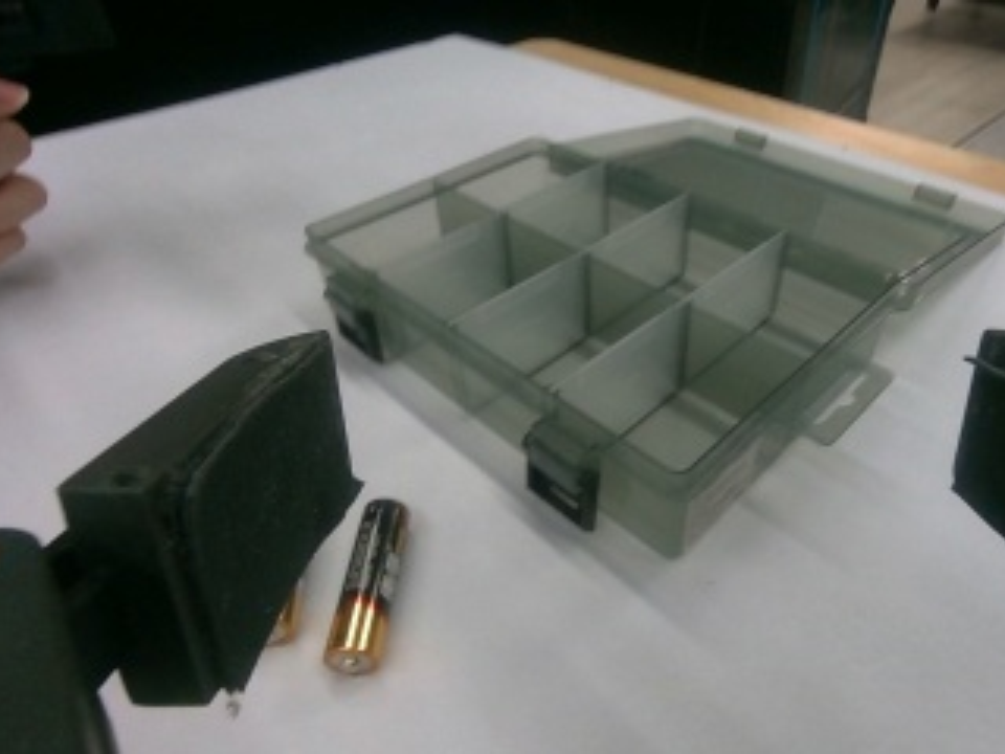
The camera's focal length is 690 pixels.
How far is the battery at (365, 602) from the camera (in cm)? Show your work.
Actual size: about 5.0 cm
Opposite edges: (348, 674), (391, 500)
Size in pixels = sqrt((391 - 348)^2 + (674 - 500)^2) = 179 px
Depth = focal length * actual size / size in pixels = 690 * 5.0 / 179 = 19.3 cm
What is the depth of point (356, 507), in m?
0.22
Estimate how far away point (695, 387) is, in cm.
25.2
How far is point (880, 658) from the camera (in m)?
0.18
